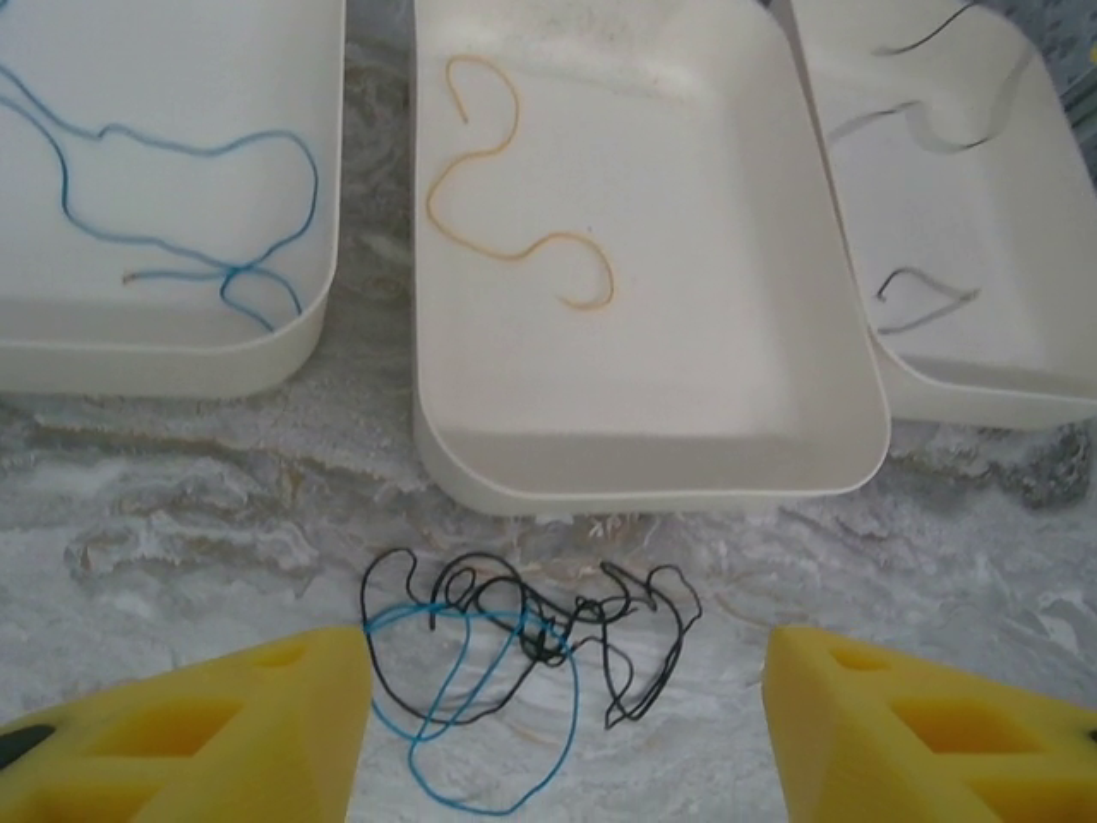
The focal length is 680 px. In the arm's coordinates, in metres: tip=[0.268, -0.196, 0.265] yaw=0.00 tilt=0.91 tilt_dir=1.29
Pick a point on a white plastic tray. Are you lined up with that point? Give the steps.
White plastic tray: at (722, 384)
Where the gripper would land, going straight down: (389, 694)
Offset right in the picture ~ 0.189 m
Offset up in the picture ~ 0.183 m
Picture right, in the arm's axes = (cos(yaw), sin(yaw)) = (cos(0.00), sin(0.00)) = (1.000, 0.000)
Picture up, in the arm's axes = (-sin(yaw), cos(yaw)) = (0.000, 1.000)
Move = offset right * picture right + offset up * picture up = 0.189 * (1.000, 0.000) + 0.183 * (0.000, 1.000) = (0.189, 0.183) m
New position = tip + move = (0.268, -0.196) + (0.189, 0.183) = (0.457, -0.013) m
Distance to move = sqrt(0.189**2 + 0.183**2) = 0.263 m
Lined up (within 0.02 m)? 0.263 >= 0.02, so no
